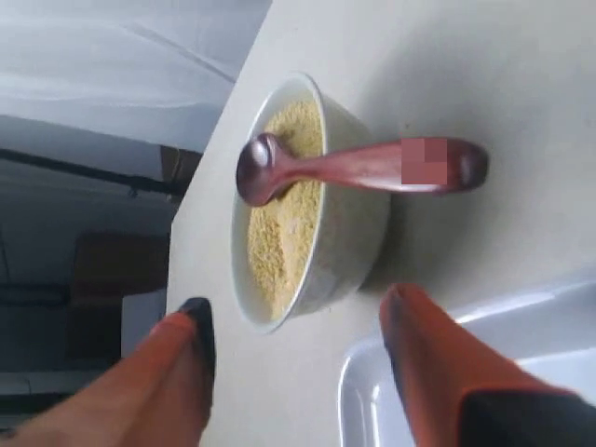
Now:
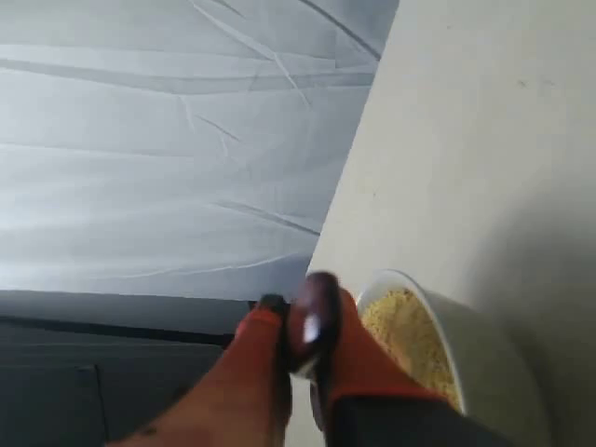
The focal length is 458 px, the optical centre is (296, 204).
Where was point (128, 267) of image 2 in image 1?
[29, 89]
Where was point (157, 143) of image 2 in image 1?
out of view
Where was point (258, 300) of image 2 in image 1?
[171, 144]
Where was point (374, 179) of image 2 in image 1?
[296, 12]
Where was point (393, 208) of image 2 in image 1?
[309, 40]
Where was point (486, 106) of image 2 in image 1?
out of view
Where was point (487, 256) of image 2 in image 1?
[377, 77]
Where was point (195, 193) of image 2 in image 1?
[107, 14]
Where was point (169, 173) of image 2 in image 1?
out of view
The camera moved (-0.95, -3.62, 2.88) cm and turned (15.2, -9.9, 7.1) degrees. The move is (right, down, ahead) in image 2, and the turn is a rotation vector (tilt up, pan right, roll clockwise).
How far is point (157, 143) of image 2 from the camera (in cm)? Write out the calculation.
In image 1: out of view, so can't triangulate
Depth ≈ 61.8 cm
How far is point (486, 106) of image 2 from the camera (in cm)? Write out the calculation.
In image 1: out of view, so can't triangulate
Depth ≈ 23.9 cm
